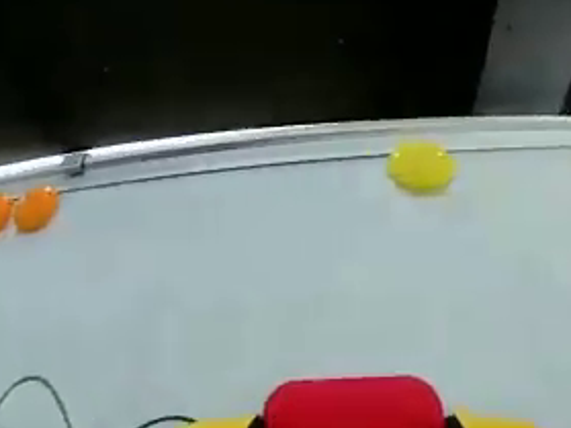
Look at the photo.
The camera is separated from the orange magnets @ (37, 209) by 19 centimeters.
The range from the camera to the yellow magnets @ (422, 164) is 18 centimeters.
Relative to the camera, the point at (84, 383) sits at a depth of 14 centimeters.
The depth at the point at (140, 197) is 19 centimeters.
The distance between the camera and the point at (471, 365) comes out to 13 centimeters.
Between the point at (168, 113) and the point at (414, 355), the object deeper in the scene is the point at (168, 113).
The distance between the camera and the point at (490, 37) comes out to 150 centimeters.
